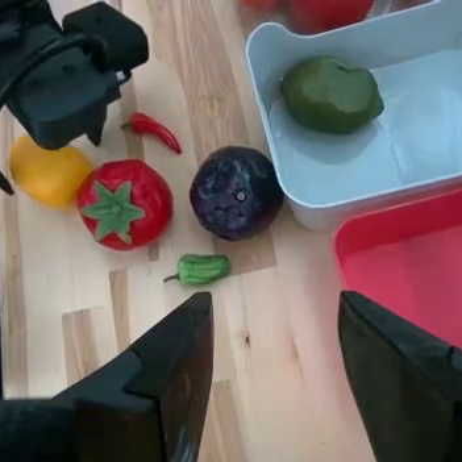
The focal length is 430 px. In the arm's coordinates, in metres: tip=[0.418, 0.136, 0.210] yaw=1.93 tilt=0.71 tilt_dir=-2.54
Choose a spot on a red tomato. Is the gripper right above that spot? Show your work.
Red tomato: pixel (123, 207)
Going straight down, the gripper lands at: (310, 358)
Error right in the image ≈ -0.119 m
Error up in the image ≈ 0.097 m
Image right, in the arm's axes = (cos(yaw), sin(yaw)) = (cos(1.93), sin(1.93)) = (-0.352, 0.936)
Image up, in the arm's axes = (-sin(yaw), cos(yaw)) = (-0.936, -0.352)
Move = error right × image right + error up × image up = -0.119 × (-0.352, 0.936) + 0.097 × (-0.936, -0.352) = (-0.049, -0.146) m
Target = tip + move = (0.418, 0.136) + (-0.049, -0.146) = (0.369, -0.010) m
Distance to move = √((-0.049)² + (-0.146)²) = 0.154 m
Lined up (within 0.02 m)? 0.154 ≥ 0.02, so no
